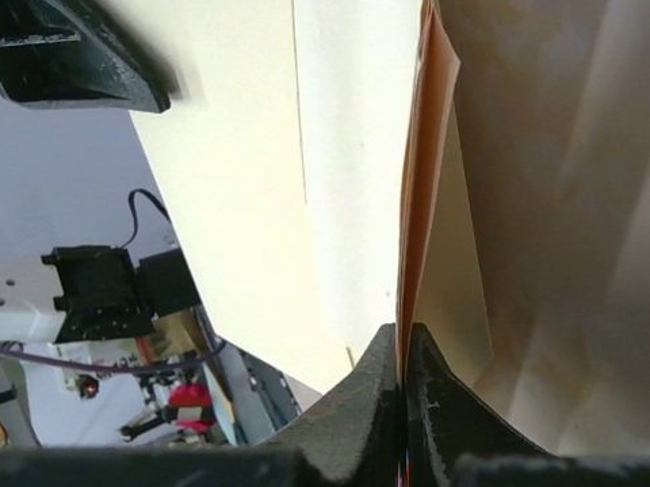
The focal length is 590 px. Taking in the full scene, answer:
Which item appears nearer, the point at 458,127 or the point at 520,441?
the point at 520,441

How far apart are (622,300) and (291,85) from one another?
10.2cm

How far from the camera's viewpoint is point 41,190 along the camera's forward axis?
844 millimetres

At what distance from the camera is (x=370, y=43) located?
131 millimetres

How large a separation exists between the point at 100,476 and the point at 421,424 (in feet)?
0.19

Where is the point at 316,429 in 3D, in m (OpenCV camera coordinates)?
(-0.001, 0.026, 0.083)

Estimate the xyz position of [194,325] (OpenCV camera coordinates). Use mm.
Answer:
(-189, 123, 913)

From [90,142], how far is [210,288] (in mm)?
638

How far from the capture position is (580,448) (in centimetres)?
12.2

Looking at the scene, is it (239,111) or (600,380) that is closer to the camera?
(600,380)

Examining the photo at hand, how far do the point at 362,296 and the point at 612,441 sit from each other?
0.09 meters

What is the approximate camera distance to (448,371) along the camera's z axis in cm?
10.6

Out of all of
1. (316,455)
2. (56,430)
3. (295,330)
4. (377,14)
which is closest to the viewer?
(316,455)

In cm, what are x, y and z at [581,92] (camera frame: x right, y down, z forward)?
(4.3, -2.5, 9.3)

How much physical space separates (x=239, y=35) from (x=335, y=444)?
12.4cm

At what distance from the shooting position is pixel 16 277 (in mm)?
528

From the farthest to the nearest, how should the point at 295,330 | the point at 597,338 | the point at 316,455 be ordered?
the point at 295,330
the point at 597,338
the point at 316,455

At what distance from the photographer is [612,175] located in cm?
9.1

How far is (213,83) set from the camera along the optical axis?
185 millimetres

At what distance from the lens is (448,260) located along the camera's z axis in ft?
0.43

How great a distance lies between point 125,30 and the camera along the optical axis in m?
0.20

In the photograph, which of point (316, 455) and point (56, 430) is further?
point (56, 430)
